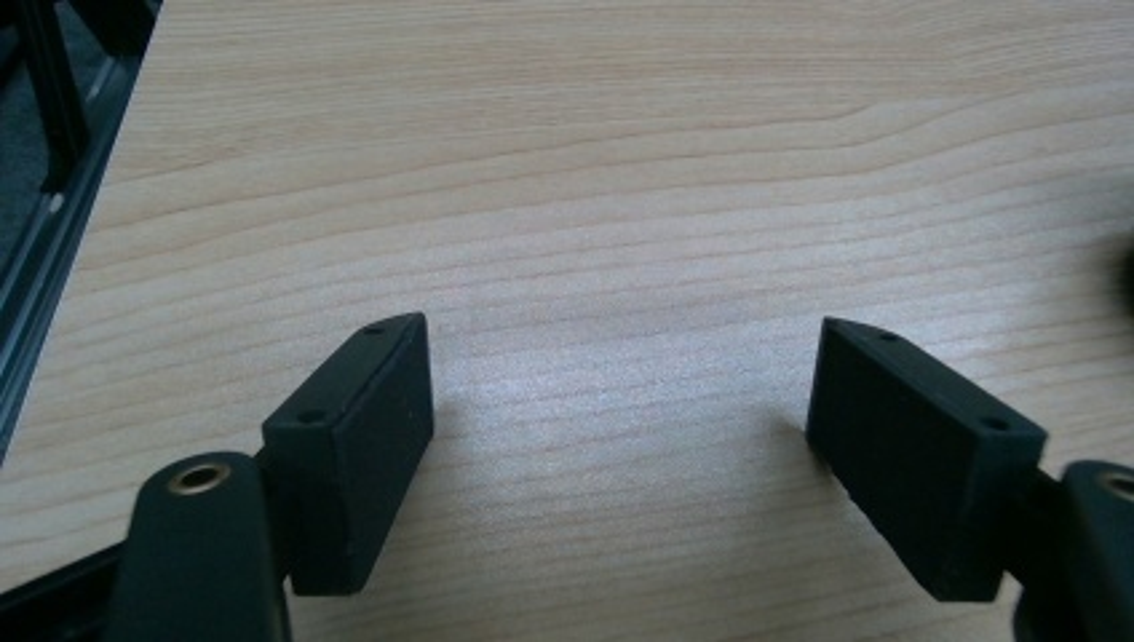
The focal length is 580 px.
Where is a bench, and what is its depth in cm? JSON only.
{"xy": [603, 161], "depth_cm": 14.0}
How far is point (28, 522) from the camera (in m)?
0.10
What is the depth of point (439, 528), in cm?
10.1
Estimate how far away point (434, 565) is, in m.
0.10
